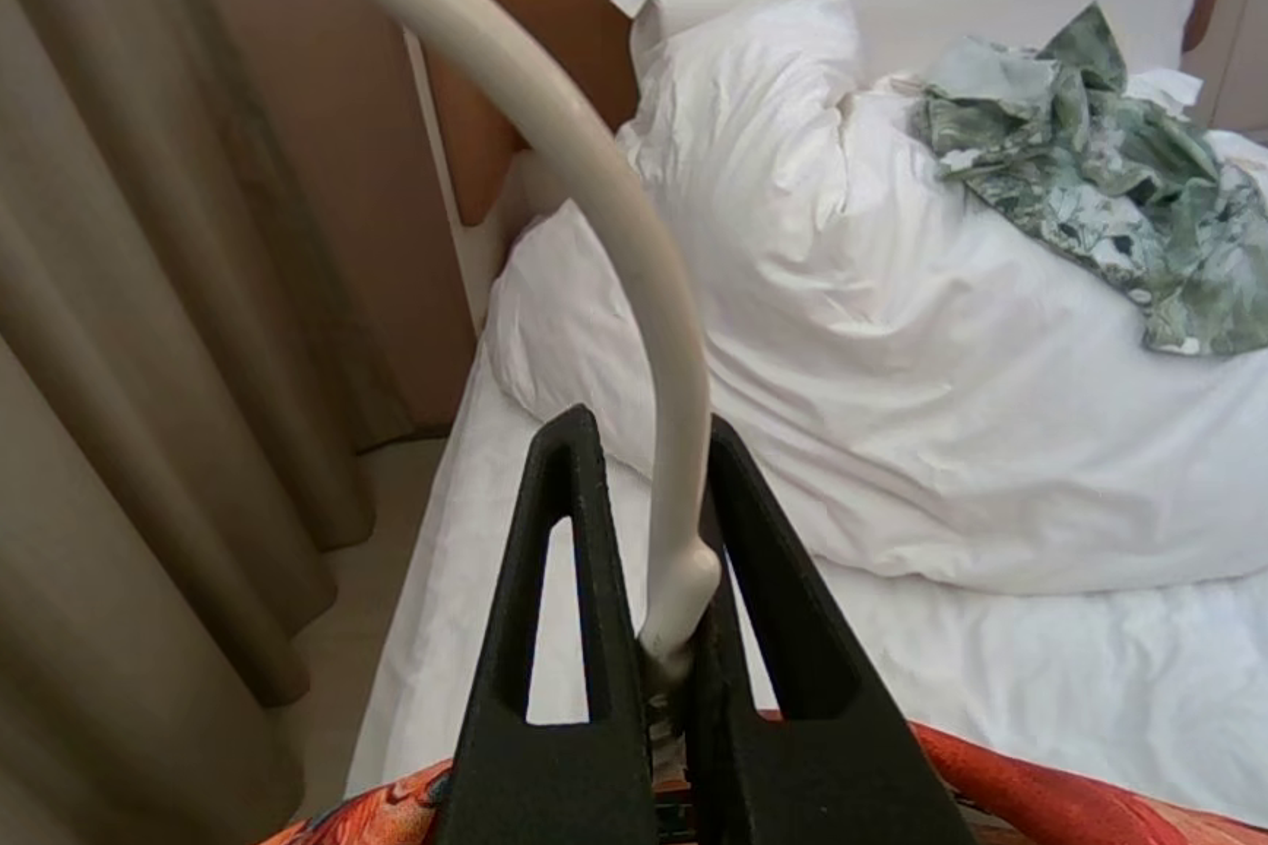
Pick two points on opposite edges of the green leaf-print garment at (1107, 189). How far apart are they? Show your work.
Real size ≈ 41.7 cm
Edges: (974, 39), (1251, 350)
Size in pixels = √((1251 − 974)² + (350 − 39)²) = 416 px
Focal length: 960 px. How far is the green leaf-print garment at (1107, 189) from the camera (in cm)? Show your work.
Distance = focal length × real size / size in pixels = 960 × 41.7 / 416 = 96.2 cm
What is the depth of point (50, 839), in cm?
134.8
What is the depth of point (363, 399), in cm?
226.0
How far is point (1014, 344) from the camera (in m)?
0.880
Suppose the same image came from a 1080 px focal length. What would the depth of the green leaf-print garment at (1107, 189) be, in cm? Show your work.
Distance = focal length × real size / size in pixels = 1080 × 41.7 / 416 = 108.3 cm
